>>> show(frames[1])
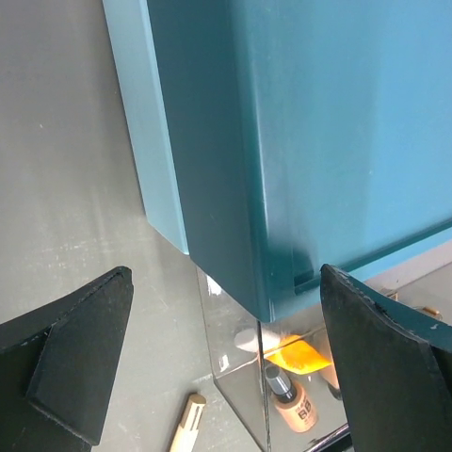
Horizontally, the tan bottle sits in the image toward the right.
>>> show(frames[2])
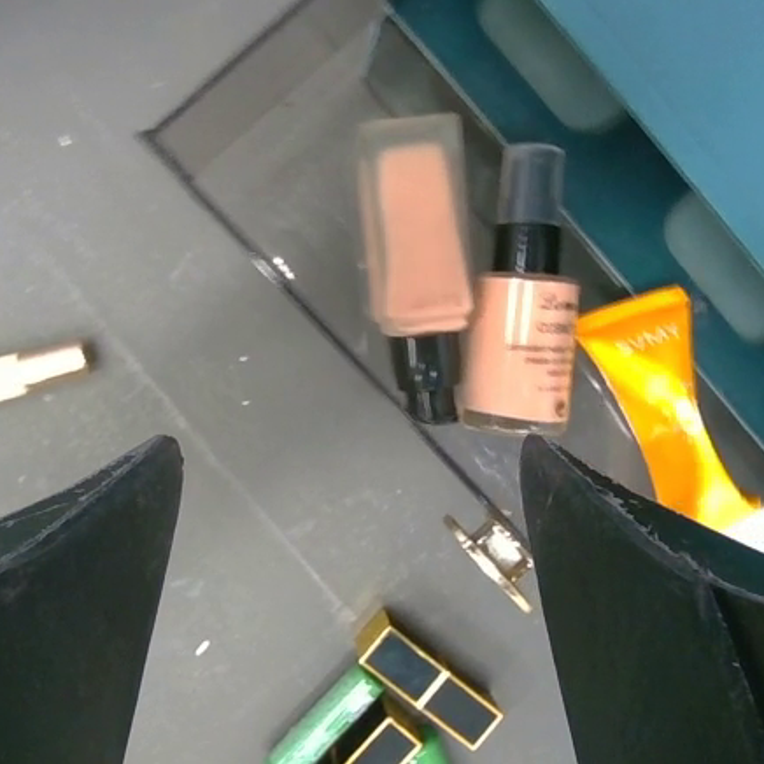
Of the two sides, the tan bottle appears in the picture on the right.
